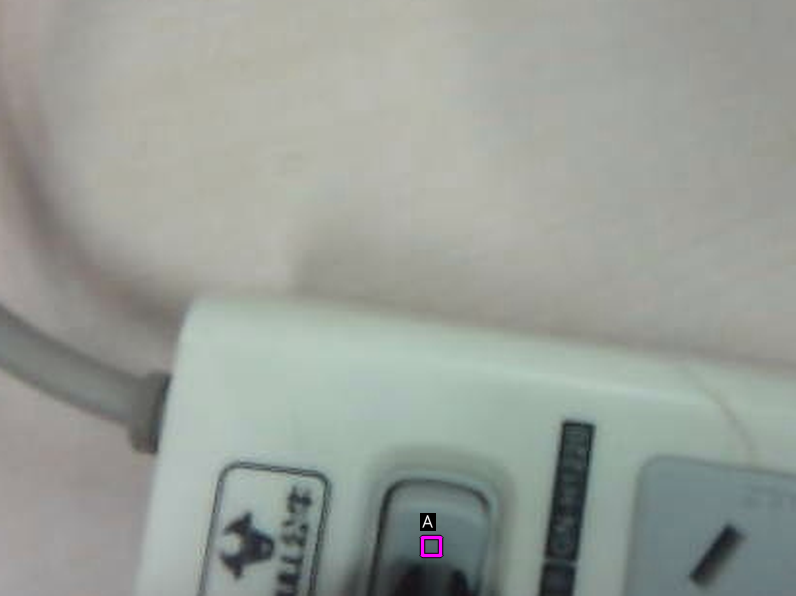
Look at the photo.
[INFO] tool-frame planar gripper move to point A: left by 0 millimetres and up by 6 millimetres
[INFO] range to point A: 92 millimetres
